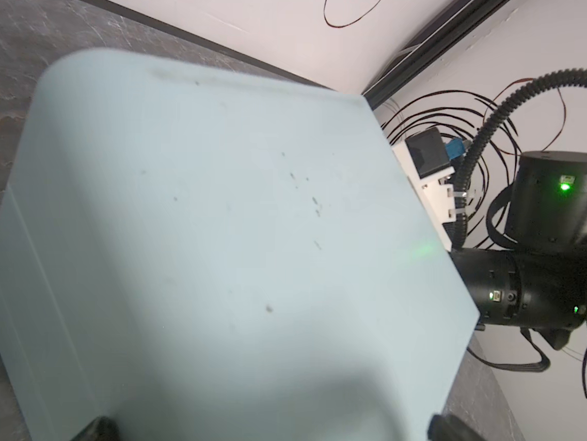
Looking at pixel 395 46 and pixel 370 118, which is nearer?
pixel 370 118

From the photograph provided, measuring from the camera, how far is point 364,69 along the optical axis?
2.368ft

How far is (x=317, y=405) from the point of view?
84 millimetres

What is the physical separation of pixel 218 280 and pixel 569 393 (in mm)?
746

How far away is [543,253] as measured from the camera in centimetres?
27.2

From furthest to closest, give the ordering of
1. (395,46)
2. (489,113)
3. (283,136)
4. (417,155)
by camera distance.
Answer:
(395,46) > (489,113) > (417,155) > (283,136)

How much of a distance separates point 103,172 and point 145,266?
0.89 inches

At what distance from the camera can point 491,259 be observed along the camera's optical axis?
0.278 meters

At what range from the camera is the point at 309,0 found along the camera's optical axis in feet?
1.679

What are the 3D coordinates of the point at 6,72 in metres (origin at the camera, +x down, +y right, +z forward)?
(-0.095, -0.198, 0.230)

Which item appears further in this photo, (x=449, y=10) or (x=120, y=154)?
(x=449, y=10)

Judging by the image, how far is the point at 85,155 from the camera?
0.078 meters

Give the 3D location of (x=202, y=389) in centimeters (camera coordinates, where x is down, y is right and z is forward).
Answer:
(3.3, -1.9, 7.0)

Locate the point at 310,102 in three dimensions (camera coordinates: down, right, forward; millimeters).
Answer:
(-47, 7, 152)

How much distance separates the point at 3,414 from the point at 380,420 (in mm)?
180

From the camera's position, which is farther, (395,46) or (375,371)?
(395,46)

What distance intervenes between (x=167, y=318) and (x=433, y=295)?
0.129m

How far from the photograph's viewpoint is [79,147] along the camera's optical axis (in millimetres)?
78

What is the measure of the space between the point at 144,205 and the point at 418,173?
0.788 ft

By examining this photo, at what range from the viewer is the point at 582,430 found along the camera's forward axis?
58.9 cm

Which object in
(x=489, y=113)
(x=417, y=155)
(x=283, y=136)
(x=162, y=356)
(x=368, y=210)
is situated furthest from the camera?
(x=489, y=113)

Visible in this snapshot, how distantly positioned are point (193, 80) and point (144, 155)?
0.035 metres

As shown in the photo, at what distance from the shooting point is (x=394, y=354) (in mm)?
118
